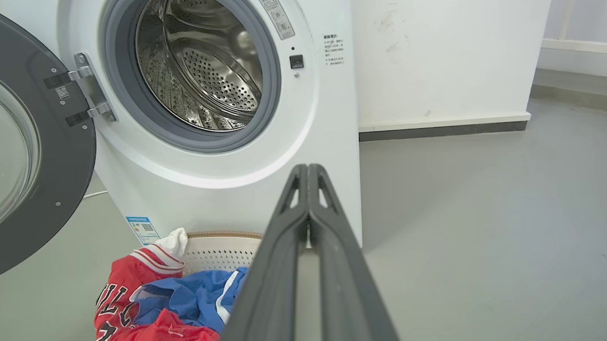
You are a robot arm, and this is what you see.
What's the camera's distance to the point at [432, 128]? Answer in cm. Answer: 108.6
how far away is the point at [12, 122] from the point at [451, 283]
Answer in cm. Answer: 87.4
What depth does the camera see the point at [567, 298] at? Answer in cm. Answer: 53.2
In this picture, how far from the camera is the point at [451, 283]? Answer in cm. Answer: 60.4
